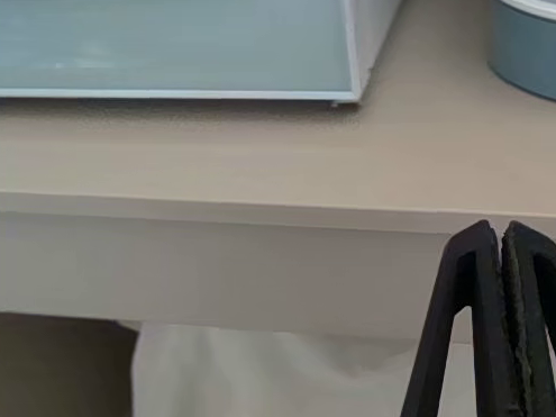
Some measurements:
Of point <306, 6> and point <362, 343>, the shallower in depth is point <306, 6>.
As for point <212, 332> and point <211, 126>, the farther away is point <212, 332>.
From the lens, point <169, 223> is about 43.9 centimetres away.
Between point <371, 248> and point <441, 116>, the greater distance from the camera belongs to point <441, 116>.
